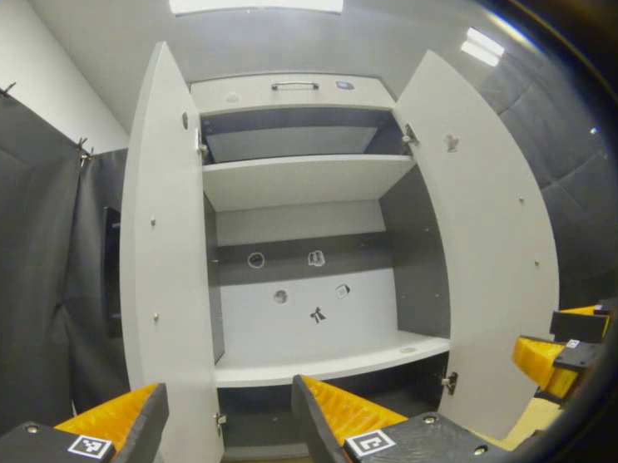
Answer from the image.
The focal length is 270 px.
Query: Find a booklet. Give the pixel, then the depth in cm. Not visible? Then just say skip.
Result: skip
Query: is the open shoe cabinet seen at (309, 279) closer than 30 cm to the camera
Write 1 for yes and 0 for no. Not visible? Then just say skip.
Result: 0
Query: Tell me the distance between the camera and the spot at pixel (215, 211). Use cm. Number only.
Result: 65.4
